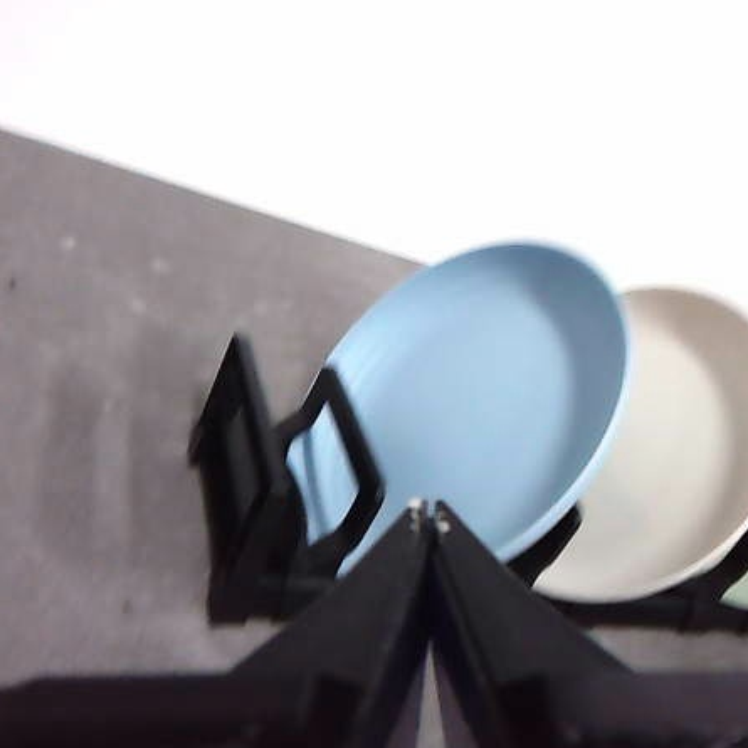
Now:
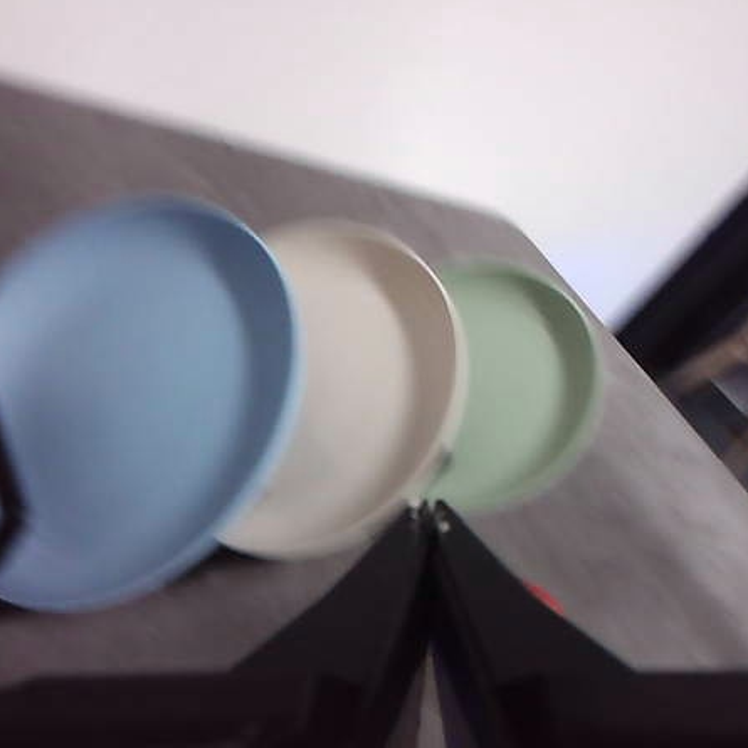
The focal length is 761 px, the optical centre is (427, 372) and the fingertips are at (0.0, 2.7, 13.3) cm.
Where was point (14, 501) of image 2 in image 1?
[373, 486]
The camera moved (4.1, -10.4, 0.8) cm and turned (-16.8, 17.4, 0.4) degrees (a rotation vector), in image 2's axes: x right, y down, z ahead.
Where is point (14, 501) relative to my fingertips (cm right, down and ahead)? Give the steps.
Match in image 1: (373, 486)
Lens distortion: small
Corrected for the turn = (373, 486) rotated by (16.8, -17.4, -0.4) degrees = (126, 261)
Shift in y = 261 - 501 = -240 px
Pixels from centre = 261 - 372 = -111 px
Depth = (focal length × move down - pixels from centre × move ahead) / shift = (761 × (-10.4) - (-111) × 0.8) / (-240) = (-7914.4 - (-88.8)) / (-240) = -7825.6 / (-240) = 32.6 cm
Right of the camera ≈ -17.5 cm
Down from the camera ≈ 5.5 cm
From the fingertips = (right, down, depth) - fingertips = (-17.5, 5.5, 32.6) - (0.0, 2.7, 13.3) = (-17.5, 2.8, 19.3) cm
Between the fingers? no
